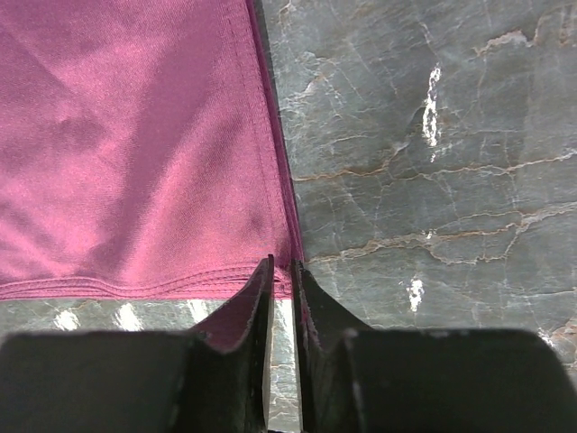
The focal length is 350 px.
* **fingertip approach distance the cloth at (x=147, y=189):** 3.1 centimeters
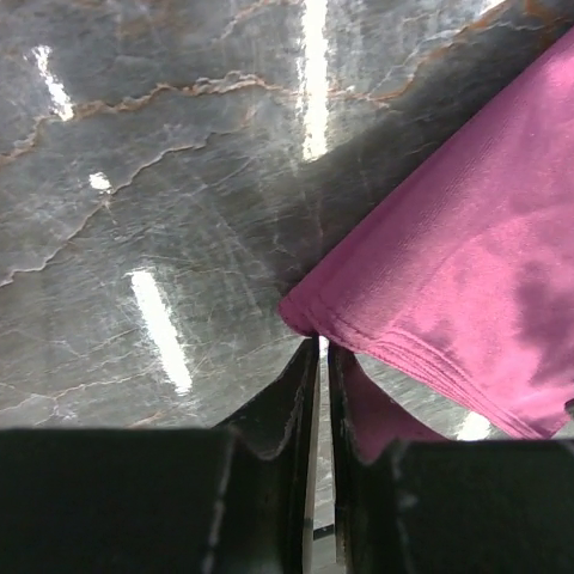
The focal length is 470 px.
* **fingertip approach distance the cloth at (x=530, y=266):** 3.1 centimeters
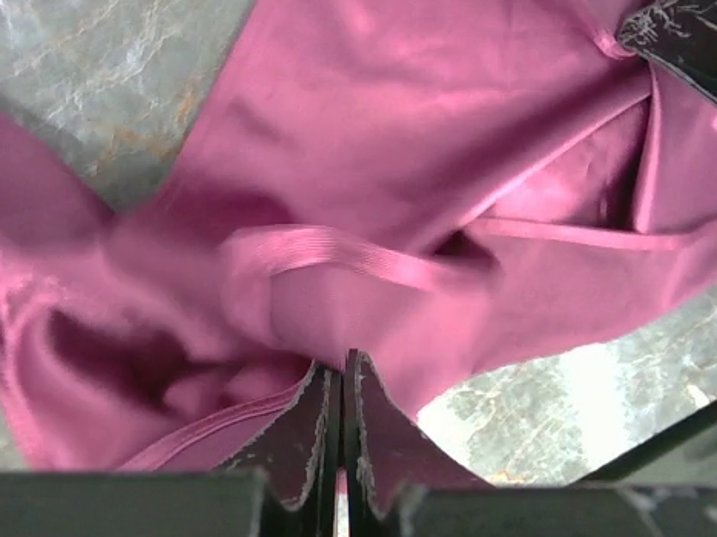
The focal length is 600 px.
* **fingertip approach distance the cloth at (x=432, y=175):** 14.4 centimeters
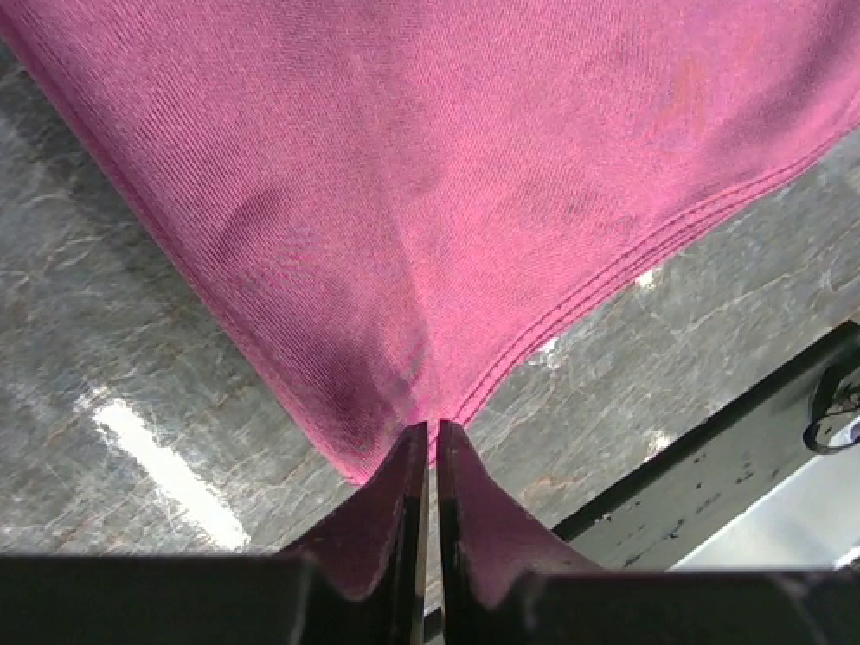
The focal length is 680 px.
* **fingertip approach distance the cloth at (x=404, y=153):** 3.2 centimeters
